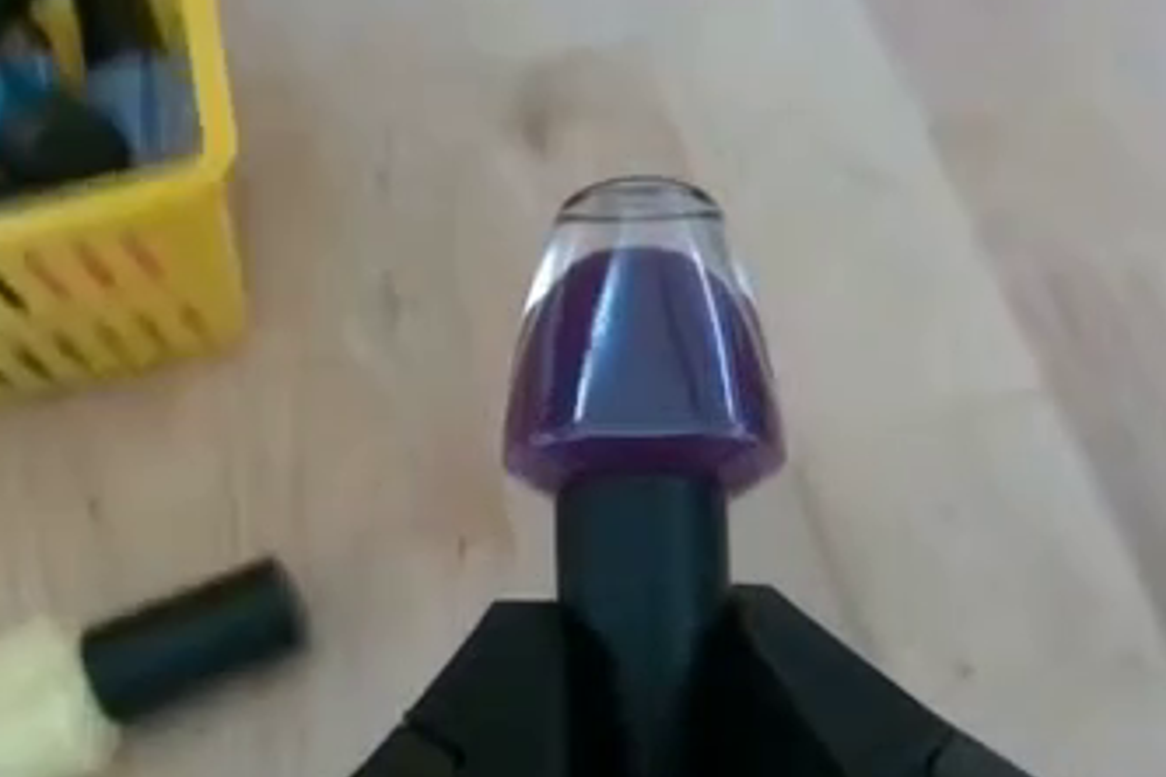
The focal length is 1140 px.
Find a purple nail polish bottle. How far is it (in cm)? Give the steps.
Pixel: (642, 365)
Edge pixels: (523, 336), (761, 336)
Span in the image = 761 - 523 = 238 px
Real span ~ 2.2 cm
Distance = focal length * real span / span in the image = 1140 * 2.2 / 238 = 10.5 cm
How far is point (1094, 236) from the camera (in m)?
0.201
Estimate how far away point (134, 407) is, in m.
0.200
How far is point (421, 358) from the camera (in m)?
0.200
